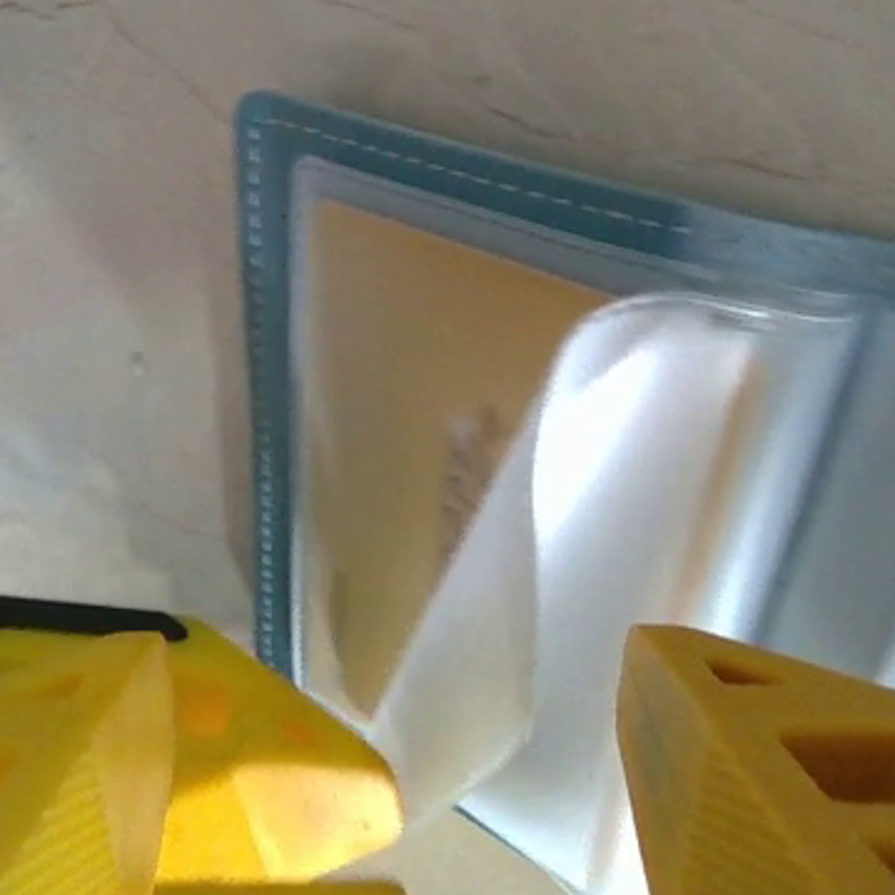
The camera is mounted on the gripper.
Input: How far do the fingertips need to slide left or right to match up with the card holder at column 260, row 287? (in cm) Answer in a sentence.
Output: For the fingers to line up with the card holder at column 260, row 287, the hand should shift 1.9 cm to the left.
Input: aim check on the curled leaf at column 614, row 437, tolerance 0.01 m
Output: No.
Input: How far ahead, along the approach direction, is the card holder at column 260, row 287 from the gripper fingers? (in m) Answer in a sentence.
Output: Depth-wise, along the approach, the card holder at column 260, row 287 lies in front of the fingers by 0.061 m.
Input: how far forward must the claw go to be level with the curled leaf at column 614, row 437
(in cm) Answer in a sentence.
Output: Measured along the approach axis, the fingertips are short of the curled leaf at column 614, row 437 by 2.0 cm.
